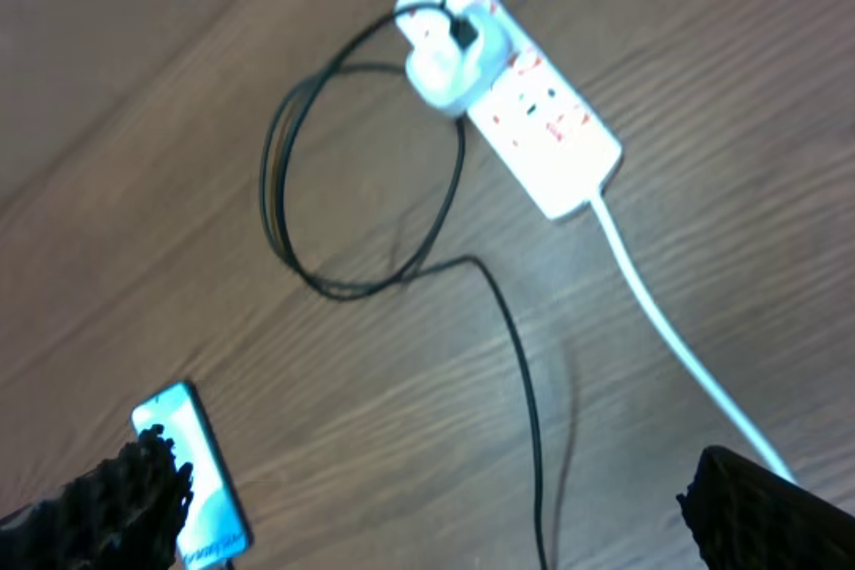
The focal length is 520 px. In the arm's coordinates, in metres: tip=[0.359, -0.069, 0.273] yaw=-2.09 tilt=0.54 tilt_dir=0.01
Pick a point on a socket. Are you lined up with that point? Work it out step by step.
Socket: pixel (551, 140)
Spot straight below the gripper: (562, 344)
Error right in the picture: about -0.005 m
Error up in the picture: about 0.139 m
Picture right, in the arm's axes = (cos(yaw), sin(yaw)) = (cos(-2.09), sin(-2.09)) = (-0.496, -0.868)
Picture up, in the arm's axes = (-sin(yaw), cos(yaw)) = (0.868, -0.496)
Move = error right * picture right + error up * picture up = -0.005 * (-0.496, -0.868) + 0.139 * (0.868, -0.496) = (0.123, -0.065) m
Goal = tip + move = (0.359, -0.069) + (0.123, -0.065) = (0.482, -0.134) m
Distance to move = sqrt(0.123^2 + (-0.065)^2) = 0.139 m
Lined up (within 0.02 m)? 0.139 >= 0.02, so no
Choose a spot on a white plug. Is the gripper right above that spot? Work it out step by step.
White plug: pixel (456, 64)
Spot straight below the gripper: (562, 344)
Error right in the picture: about -0.064 m
Error up in the picture: about 0.184 m
Picture right, in the arm's axes = (cos(yaw), sin(yaw)) = (cos(-2.09), sin(-2.09)) = (-0.496, -0.868)
Picture up, in the arm's axes = (-sin(yaw), cos(yaw)) = (0.868, -0.496)
Move = error right * picture right + error up * picture up = -0.064 * (-0.496, -0.868) + 0.184 * (0.868, -0.496) = (0.191, -0.036) m
Goal = tip + move = (0.359, -0.069) + (0.191, -0.036) = (0.550, -0.105) m
Distance to move = sqrt(0.191^2 + (-0.036)^2) = 0.194 m
Lined up (within 0.02 m)? 0.194 >= 0.02, so no
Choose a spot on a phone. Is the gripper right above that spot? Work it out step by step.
Phone: pixel (214, 539)
Spot straight below the gripper: (562, 344)
Error right in the picture: about -0.293 m
Error up in the picture: about -0.179 m
Picture right, in the arm's axes = (cos(yaw), sin(yaw)) = (cos(-2.09), sin(-2.09)) = (-0.496, -0.868)
Picture up, in the arm's axes = (-sin(yaw), cos(yaw)) = (0.868, -0.496)
Move = error right * picture right + error up * picture up = -0.293 * (-0.496, -0.868) + (-0.179) * (0.868, -0.496) = (-0.010, 0.343) m
Goal = tip + move = (0.359, -0.069) + (-0.010, 0.343) = (0.349, 0.274) m
Distance to move = sqrt((-0.010)^2 + 0.343^2) = 0.343 m
Lined up (within 0.02 m)? 0.343 >= 0.02, so no
